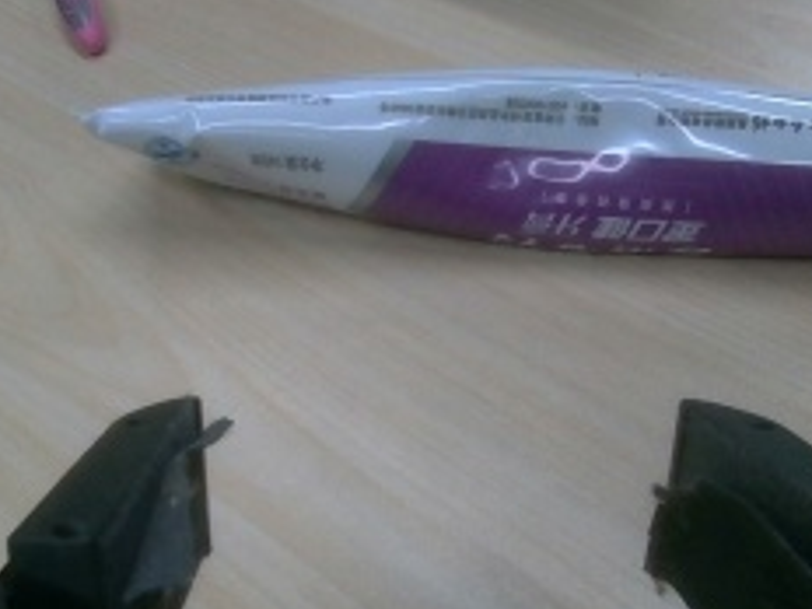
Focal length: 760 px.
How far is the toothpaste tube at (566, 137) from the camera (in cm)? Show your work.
True span ≈ 3.6 cm
Edge pixels: (564, 246), (568, 71)
Apparent span = sqrt((568 - 564)^2 + (246 - 71)^2) = 175 px
Depth = focal length * true span / apparent span = 760 * 3.6 / 175 = 15.6 cm
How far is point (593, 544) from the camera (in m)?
0.14
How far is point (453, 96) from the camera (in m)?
0.16
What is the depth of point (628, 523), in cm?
14.0
